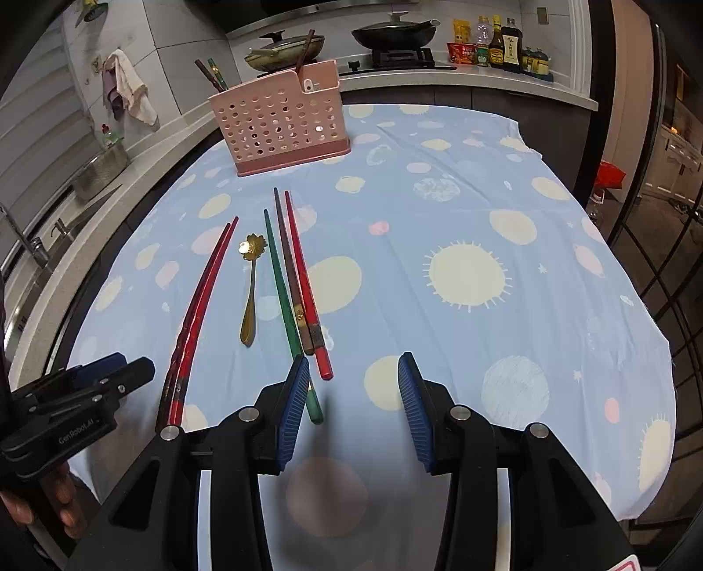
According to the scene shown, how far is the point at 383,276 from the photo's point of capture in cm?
20.6

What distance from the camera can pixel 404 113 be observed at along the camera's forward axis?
0.446 meters

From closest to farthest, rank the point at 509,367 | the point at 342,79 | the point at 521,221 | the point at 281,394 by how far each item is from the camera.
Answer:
the point at 281,394
the point at 509,367
the point at 521,221
the point at 342,79

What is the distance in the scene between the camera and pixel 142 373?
14.4 centimetres

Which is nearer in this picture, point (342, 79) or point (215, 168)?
point (215, 168)

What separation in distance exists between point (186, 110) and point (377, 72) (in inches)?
26.01

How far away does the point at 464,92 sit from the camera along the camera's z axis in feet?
1.963

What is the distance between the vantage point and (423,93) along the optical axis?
0.622m

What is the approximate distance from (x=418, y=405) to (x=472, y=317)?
0.354 feet

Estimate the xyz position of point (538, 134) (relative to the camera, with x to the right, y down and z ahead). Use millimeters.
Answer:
(638, -556, 653)

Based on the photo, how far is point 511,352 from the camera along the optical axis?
0.152m

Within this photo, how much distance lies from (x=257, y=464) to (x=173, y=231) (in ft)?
1.219

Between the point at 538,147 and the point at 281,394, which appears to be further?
the point at 538,147

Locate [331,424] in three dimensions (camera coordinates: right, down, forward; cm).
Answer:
(-1.3, 7.6, 14.6)

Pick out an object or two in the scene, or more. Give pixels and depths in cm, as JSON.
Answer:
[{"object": "pink holder", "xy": [285, 122], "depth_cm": 31.5}, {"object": "green chopstick", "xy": [281, 298], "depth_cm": 20.8}]

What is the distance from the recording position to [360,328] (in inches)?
7.22

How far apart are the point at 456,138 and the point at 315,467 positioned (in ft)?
1.483

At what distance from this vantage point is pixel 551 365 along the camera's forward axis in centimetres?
14.0
